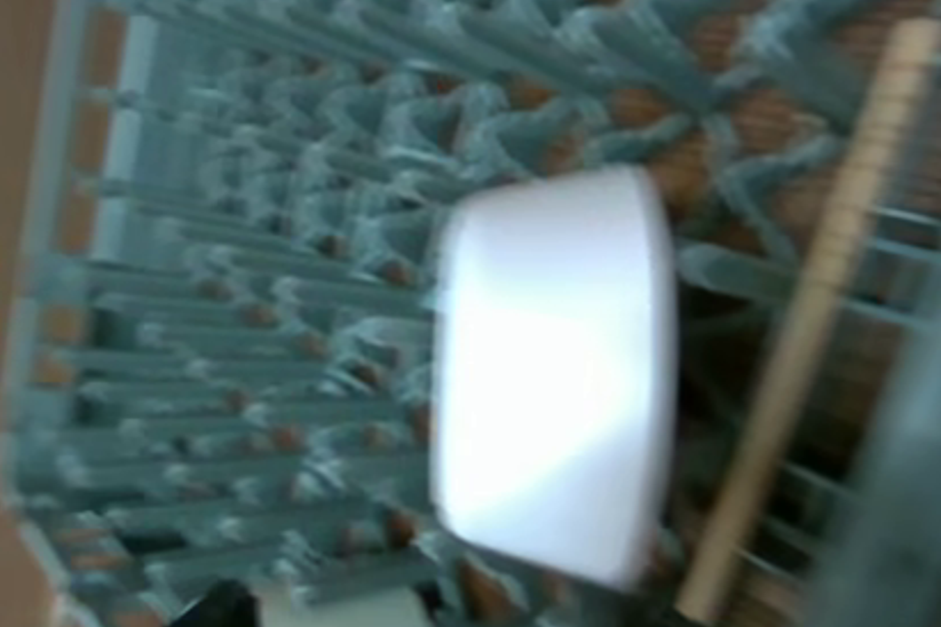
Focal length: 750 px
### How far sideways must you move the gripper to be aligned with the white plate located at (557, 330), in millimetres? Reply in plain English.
The side-to-side move that centers the gripper on the white plate located at (557, 330) is 31 millimetres right.

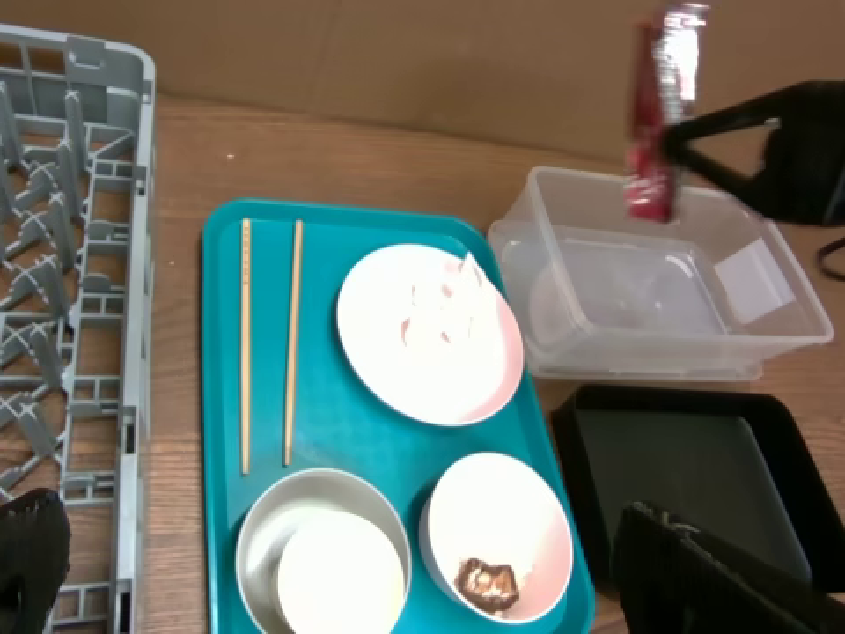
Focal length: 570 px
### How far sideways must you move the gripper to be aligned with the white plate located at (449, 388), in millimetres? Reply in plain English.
The side-to-side move that centers the gripper on the white plate located at (449, 388) is 97 millimetres right.

